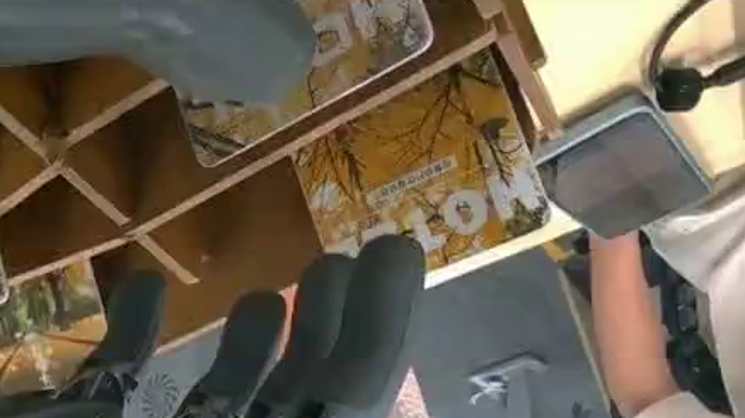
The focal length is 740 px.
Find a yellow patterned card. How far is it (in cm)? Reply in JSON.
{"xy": [421, 171], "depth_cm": 17.9}
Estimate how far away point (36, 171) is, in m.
0.182
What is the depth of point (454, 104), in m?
0.177
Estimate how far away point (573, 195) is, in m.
0.458
